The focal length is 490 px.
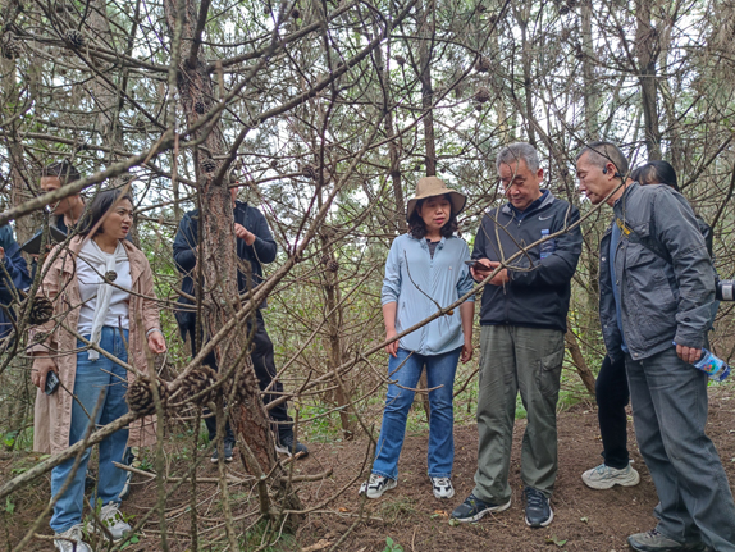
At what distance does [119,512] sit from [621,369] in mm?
3172

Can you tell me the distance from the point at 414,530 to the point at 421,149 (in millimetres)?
3400

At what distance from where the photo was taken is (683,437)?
2.36 meters

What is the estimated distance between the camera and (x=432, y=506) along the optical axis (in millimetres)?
3051

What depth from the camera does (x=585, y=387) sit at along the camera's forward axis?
5149 millimetres

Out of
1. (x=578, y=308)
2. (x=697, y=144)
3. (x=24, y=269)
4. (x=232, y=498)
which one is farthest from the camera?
(x=578, y=308)

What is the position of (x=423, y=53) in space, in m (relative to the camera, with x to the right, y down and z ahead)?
(0.42, -1.69, 3.74)

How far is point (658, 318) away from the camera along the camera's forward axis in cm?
248

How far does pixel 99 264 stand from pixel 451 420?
240cm

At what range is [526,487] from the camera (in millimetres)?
2993

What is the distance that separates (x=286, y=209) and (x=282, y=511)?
298cm

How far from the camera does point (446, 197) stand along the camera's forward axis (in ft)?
11.6

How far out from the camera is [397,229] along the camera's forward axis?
4540 mm

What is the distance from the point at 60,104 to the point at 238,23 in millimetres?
2098

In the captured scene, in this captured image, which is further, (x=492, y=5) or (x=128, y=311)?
(x=492, y=5)

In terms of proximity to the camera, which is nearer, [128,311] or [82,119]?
[128,311]

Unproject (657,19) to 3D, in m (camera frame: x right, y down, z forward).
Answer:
(2.26, -1.99, 3.82)

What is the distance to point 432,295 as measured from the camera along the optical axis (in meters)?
3.39

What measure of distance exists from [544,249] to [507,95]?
75.6 inches

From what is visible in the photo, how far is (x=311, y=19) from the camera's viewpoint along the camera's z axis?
304 cm

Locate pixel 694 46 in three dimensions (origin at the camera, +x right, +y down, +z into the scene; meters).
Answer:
(2.42, -1.70, 3.63)

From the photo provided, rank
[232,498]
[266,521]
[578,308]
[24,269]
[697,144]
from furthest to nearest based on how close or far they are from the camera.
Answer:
1. [578,308]
2. [697,144]
3. [24,269]
4. [232,498]
5. [266,521]

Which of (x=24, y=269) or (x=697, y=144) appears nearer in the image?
(x=24, y=269)
